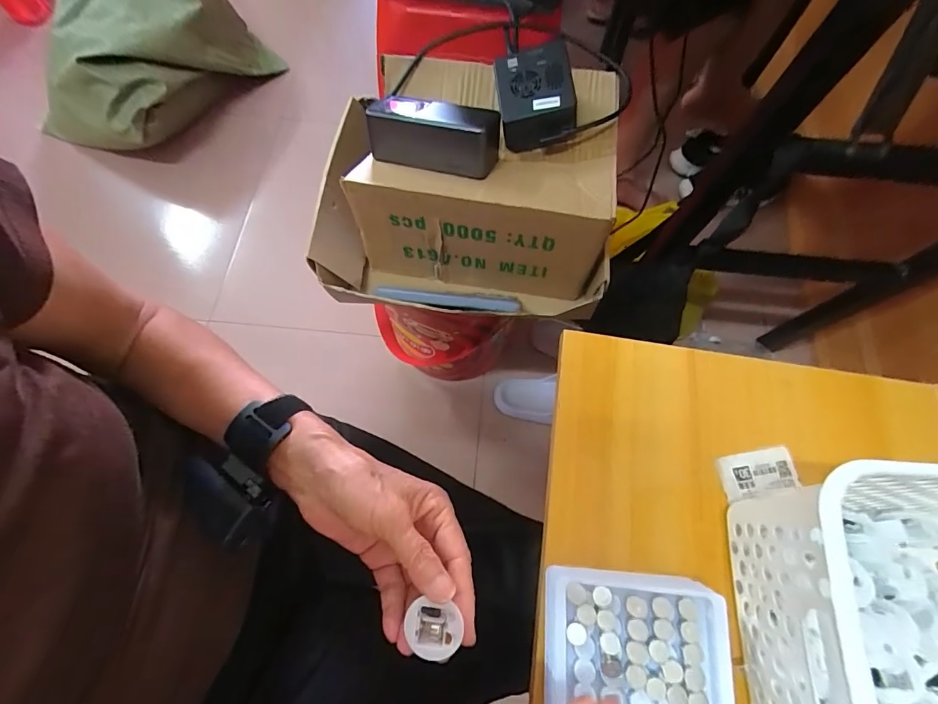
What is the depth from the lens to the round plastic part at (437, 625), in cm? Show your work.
Edge pixels: (425, 597), (425, 660)
Physical size across the line of sight: about 3.6 cm
Apparent size = 660 - 597 = 63 px
Focal length: about 420 px
Depth = focal length * physical size / apparent size = 420 * 3.6 / 63 = 24.0 cm
